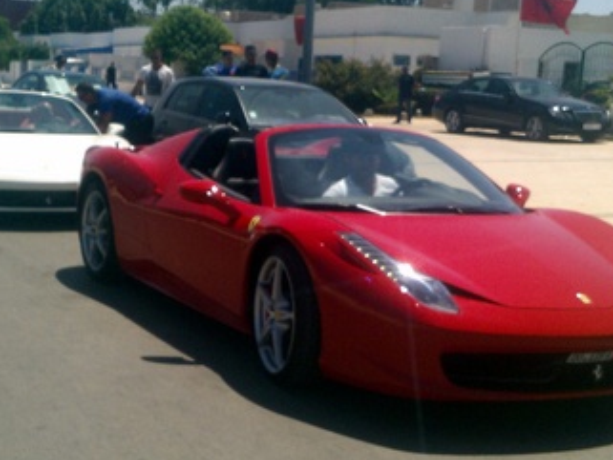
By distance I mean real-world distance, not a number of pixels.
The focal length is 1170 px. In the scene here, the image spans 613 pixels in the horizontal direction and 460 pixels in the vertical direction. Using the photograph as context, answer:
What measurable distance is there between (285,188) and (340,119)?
5563mm

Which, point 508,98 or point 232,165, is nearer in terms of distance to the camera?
point 232,165

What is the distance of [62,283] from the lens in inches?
320

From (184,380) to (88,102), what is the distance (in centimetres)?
808

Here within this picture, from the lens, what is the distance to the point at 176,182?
6837 millimetres

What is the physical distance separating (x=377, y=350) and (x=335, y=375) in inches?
13.3

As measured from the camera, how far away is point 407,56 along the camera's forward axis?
150 ft

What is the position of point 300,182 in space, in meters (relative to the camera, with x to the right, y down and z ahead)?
(-0.03, -0.25, 6.04)

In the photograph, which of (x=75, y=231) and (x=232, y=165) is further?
(x=75, y=231)

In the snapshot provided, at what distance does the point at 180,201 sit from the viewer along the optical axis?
664 cm

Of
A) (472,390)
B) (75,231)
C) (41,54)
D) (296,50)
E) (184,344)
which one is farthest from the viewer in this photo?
(41,54)

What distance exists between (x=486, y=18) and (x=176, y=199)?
45541mm

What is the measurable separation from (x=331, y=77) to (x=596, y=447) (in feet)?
106

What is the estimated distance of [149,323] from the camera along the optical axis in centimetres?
697

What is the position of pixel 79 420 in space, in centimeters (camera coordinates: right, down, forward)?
(-99, 83, 504)

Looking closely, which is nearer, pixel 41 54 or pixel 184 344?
pixel 184 344

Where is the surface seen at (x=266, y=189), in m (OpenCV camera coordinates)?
(-0.21, -0.21, 6.01)

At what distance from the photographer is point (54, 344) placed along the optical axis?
6357mm

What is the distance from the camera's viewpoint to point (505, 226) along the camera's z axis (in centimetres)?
578

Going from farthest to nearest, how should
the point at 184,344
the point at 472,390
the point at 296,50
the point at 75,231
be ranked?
the point at 296,50
the point at 75,231
the point at 184,344
the point at 472,390

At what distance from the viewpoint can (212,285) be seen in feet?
20.4

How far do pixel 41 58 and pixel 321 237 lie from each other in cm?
6464

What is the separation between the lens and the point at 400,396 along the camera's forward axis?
16.3ft
